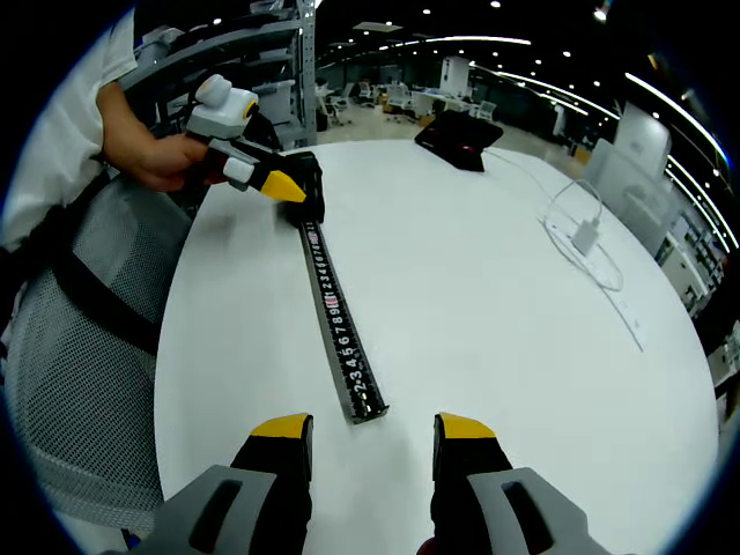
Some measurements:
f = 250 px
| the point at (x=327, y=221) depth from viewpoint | 11.7 inches. |
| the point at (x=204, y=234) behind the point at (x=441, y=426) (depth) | 7.5 inches. |
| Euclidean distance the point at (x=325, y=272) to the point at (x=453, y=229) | 7.2 inches. |
